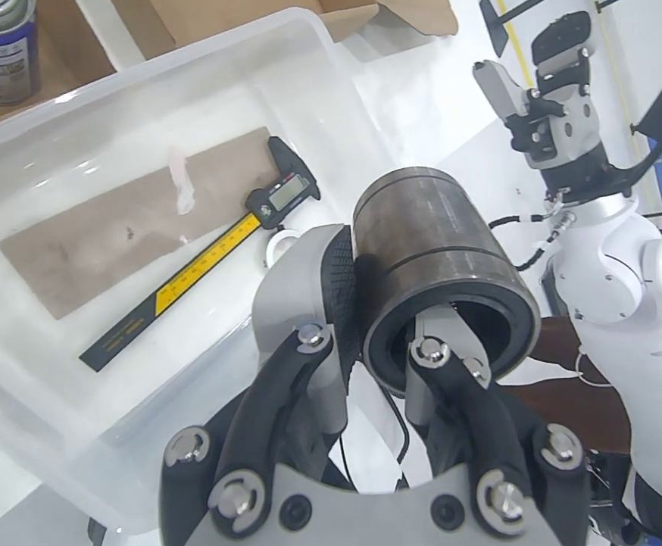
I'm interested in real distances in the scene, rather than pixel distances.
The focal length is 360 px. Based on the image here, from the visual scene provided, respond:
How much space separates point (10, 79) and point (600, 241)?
438 mm

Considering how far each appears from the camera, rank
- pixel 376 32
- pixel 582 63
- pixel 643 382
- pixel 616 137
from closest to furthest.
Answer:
1. pixel 582 63
2. pixel 643 382
3. pixel 376 32
4. pixel 616 137

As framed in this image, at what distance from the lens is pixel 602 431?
2.792 ft

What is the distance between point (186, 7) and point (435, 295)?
1.102 feet

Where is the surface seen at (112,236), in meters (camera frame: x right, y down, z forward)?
(-0.155, -0.026, 0.270)

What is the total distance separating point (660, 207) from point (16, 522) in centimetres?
537.4

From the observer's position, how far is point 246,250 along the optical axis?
32.8 cm

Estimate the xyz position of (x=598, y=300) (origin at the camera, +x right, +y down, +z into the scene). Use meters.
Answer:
(0.256, 0.027, 0.319)

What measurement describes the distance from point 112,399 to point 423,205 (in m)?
0.262

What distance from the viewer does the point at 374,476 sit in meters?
0.890

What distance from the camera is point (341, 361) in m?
0.108

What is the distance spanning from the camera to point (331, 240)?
119 mm

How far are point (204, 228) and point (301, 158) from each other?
0.113 m

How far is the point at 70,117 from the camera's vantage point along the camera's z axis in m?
0.187

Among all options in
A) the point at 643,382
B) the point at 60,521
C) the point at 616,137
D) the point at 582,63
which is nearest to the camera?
the point at 582,63

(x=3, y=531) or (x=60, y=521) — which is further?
(x=60, y=521)

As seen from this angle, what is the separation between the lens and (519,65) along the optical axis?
7.566 ft

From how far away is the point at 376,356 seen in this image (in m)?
0.117

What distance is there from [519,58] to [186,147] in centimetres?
282.8

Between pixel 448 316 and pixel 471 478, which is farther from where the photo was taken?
pixel 448 316

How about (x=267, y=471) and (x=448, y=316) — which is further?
(x=448, y=316)

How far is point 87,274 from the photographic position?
26.1 centimetres

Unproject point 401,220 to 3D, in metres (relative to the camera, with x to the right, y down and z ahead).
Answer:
(0.025, -0.018, 0.124)
